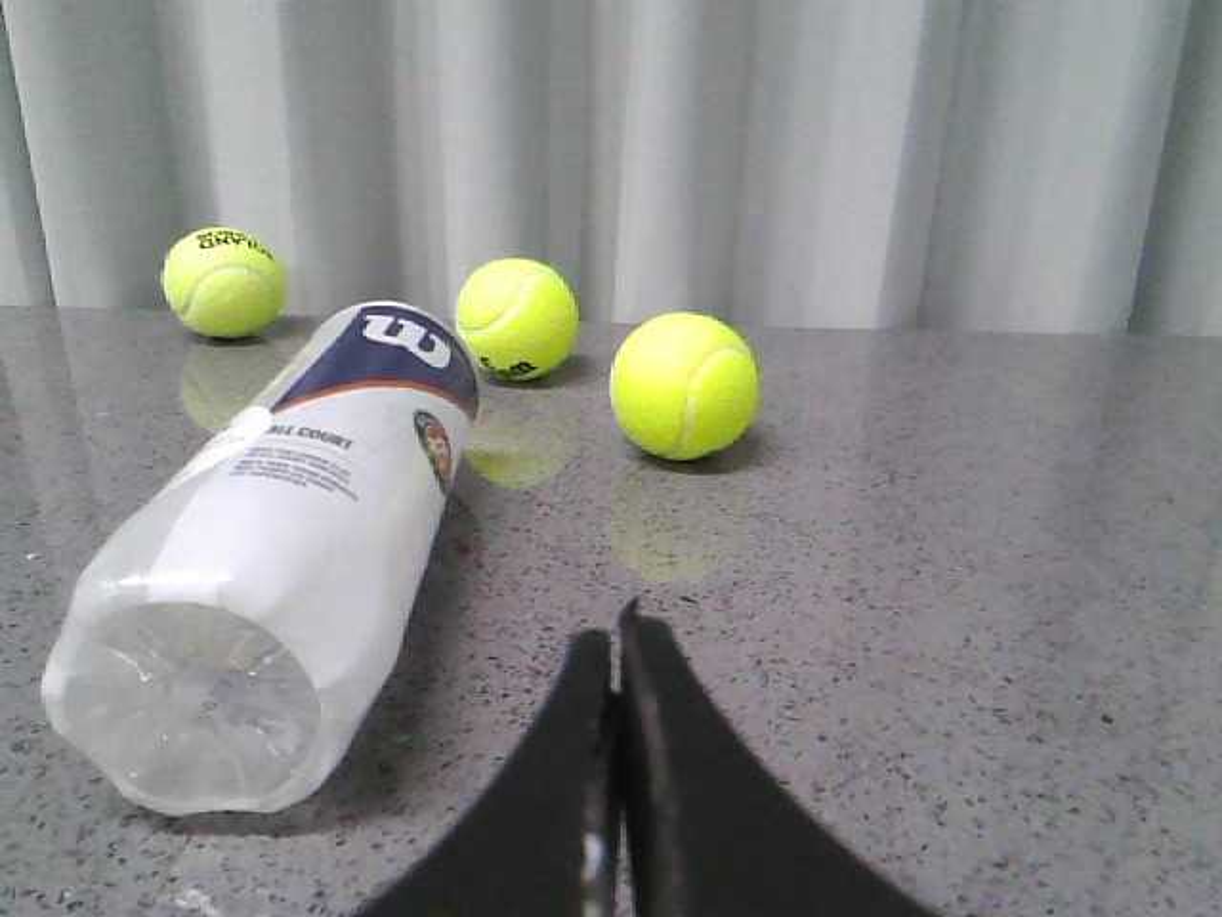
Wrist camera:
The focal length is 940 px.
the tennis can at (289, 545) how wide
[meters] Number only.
0.069
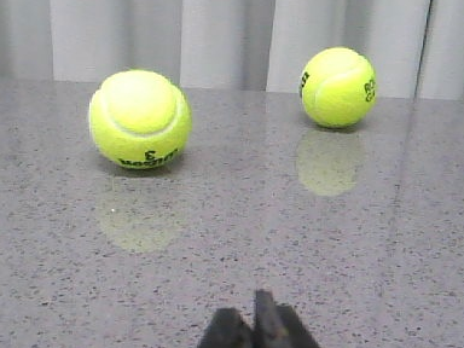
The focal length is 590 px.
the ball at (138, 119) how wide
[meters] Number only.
0.067
